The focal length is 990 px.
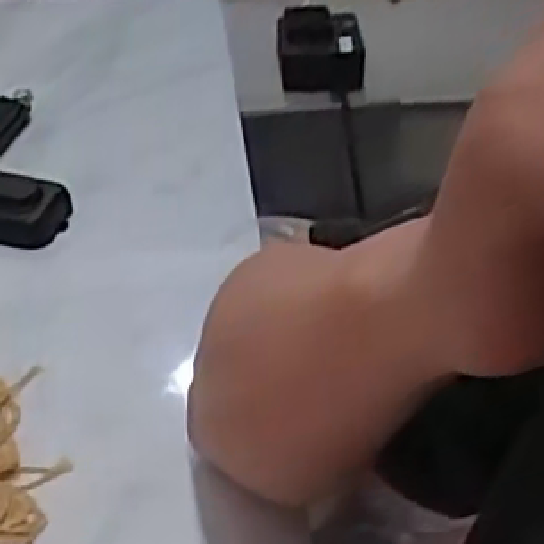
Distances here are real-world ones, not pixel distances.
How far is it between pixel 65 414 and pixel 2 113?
0.913 ft

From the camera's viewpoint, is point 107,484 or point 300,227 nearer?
point 107,484

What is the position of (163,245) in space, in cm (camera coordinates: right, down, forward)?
(-6.8, -1.7, 61.8)

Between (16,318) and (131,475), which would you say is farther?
(16,318)

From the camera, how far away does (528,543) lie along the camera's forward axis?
314 mm

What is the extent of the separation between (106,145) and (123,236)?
9.0 centimetres

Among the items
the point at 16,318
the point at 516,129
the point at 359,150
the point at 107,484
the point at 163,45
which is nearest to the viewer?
the point at 516,129

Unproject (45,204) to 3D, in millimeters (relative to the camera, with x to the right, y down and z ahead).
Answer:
(-137, -41, 599)

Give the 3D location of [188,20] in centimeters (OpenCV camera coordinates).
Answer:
(-6.6, -19.4, 78.4)

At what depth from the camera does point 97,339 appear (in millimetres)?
551

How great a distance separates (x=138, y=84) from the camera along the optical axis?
2.406ft

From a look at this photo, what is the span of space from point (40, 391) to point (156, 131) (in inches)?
9.61

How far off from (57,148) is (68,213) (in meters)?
0.076

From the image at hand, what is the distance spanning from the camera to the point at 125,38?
2.578 feet

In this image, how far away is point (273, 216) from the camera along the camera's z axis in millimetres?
897

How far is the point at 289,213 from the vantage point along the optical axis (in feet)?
2.937

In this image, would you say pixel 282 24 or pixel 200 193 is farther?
pixel 282 24

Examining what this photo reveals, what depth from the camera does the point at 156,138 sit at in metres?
0.685

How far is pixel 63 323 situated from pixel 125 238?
86 mm

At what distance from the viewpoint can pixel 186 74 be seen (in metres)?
0.737

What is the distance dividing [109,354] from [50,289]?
0.223 feet

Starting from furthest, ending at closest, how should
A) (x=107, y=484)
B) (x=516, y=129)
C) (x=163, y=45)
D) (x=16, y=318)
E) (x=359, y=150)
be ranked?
(x=359, y=150) → (x=163, y=45) → (x=16, y=318) → (x=107, y=484) → (x=516, y=129)

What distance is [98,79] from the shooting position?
2.442 ft
